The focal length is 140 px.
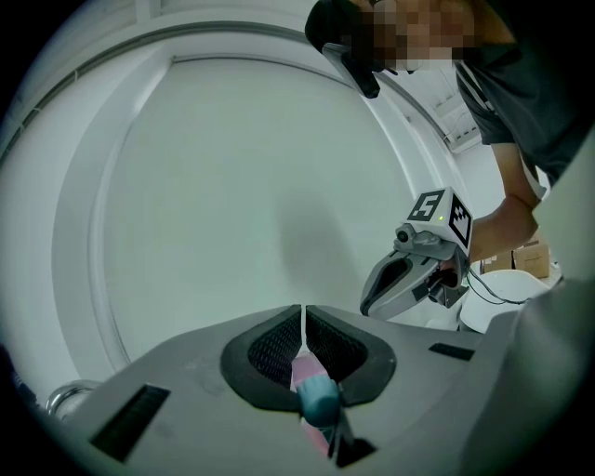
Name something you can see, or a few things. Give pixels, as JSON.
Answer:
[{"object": "spray bottle", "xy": [311, 386]}]

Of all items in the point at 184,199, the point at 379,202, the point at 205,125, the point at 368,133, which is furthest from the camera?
the point at 368,133

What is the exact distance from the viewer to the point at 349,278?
1.539 ft

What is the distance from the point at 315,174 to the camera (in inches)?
19.26

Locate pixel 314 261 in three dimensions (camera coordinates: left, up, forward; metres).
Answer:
(-0.048, -0.076, 0.433)

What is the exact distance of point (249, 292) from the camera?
358mm

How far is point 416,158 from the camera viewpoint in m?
0.679

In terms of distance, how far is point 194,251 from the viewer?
323 mm

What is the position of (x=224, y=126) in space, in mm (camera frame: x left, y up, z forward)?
(273, 405, 397)

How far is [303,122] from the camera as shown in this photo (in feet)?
1.728

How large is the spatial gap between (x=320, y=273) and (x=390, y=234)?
404mm

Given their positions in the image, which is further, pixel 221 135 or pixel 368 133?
pixel 368 133

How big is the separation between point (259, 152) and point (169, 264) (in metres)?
0.439

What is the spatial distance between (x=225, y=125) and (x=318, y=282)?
0.648m

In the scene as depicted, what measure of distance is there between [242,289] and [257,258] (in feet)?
0.311

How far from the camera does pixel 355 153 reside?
1.976ft

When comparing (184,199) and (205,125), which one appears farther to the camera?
(205,125)

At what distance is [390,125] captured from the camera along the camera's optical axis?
766mm
